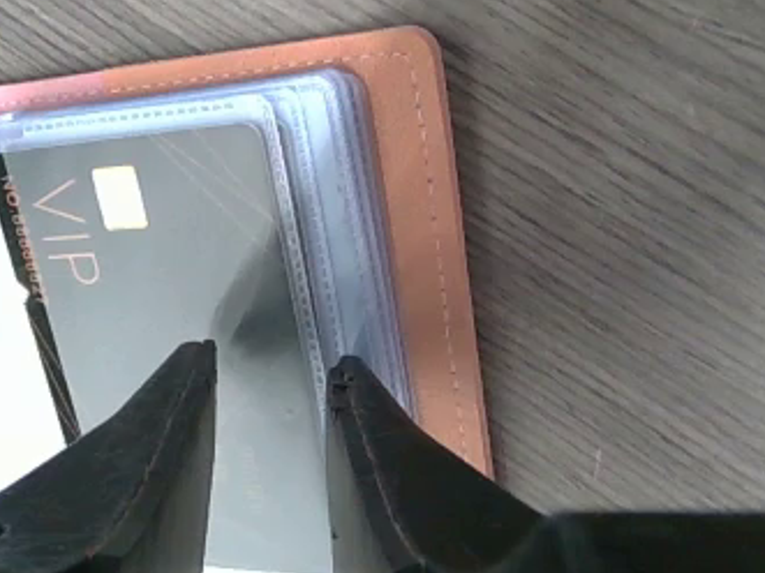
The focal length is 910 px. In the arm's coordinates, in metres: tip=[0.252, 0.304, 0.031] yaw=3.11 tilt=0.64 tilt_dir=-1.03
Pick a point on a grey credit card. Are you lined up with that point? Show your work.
Grey credit card: pixel (144, 236)
Where the gripper would land if lowered straight down: (274, 358)
Gap right in the picture ≈ -0.024 m
Gap up in the picture ≈ 0.019 m
Picture right, in the arm's axes = (cos(yaw), sin(yaw)) = (cos(3.11), sin(3.11)) = (-1.000, 0.032)
Picture up, in the arm's axes = (-sin(yaw), cos(yaw)) = (-0.032, -1.000)
Move = gap right × picture right + gap up × picture up = -0.024 × (-1.000, 0.032) + 0.019 × (-0.032, -1.000) = (0.023, -0.020) m
New position = tip + move = (0.252, 0.304) + (0.023, -0.020) = (0.275, 0.284) m
Distance to move = √(0.023² + (-0.020)²) = 0.030 m
Lined up (within 0.02 m)? 0.030 ≥ 0.02, so no
